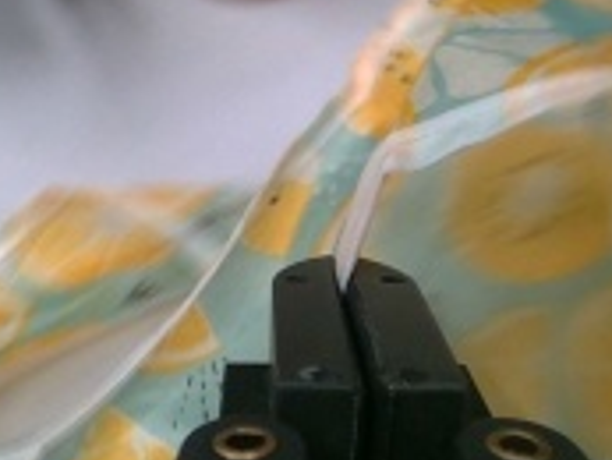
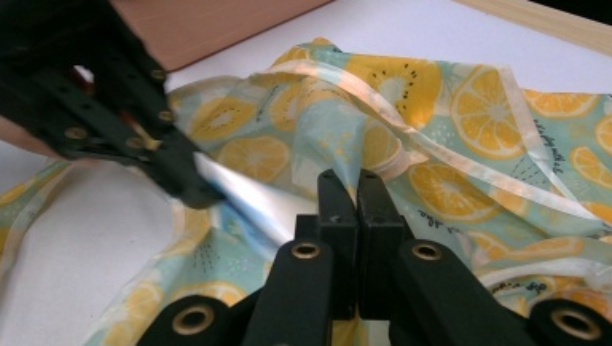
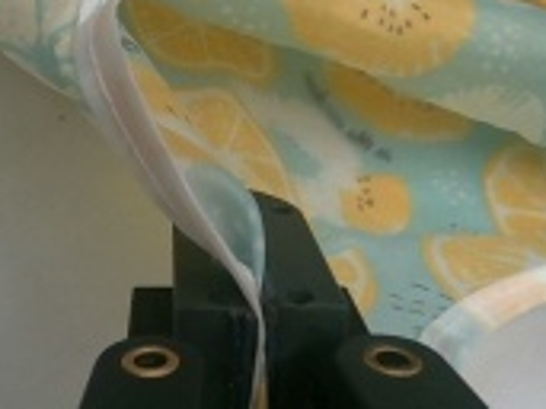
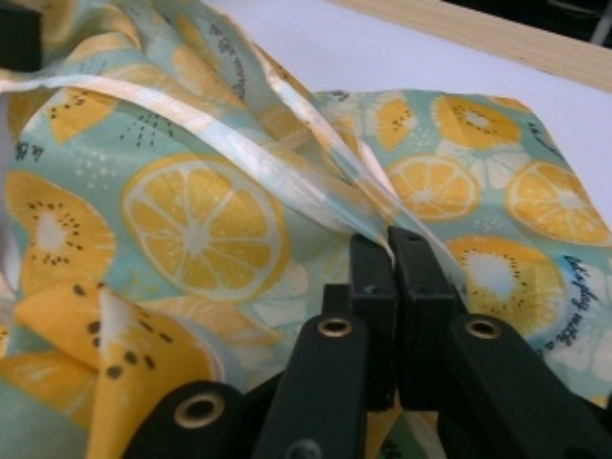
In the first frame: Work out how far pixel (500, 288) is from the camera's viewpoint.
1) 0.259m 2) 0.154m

2

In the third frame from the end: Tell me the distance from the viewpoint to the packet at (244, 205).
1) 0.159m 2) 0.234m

1

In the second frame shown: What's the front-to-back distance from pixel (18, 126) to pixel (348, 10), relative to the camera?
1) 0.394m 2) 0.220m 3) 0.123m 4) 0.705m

2

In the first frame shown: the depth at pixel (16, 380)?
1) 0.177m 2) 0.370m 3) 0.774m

1

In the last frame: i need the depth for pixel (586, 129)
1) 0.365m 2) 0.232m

2

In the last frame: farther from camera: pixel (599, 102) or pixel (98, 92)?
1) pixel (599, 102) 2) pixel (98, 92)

1

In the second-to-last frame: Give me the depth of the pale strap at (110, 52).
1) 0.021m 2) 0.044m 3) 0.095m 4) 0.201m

3

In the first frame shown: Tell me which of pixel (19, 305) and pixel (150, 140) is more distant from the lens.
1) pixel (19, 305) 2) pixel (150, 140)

2

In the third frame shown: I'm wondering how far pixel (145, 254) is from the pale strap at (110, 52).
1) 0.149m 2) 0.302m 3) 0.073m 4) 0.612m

3

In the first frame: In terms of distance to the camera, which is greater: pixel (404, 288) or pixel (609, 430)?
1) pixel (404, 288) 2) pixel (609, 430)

2

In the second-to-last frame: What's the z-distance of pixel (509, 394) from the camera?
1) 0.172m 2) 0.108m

1

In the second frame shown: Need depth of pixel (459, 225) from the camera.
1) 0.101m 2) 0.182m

2

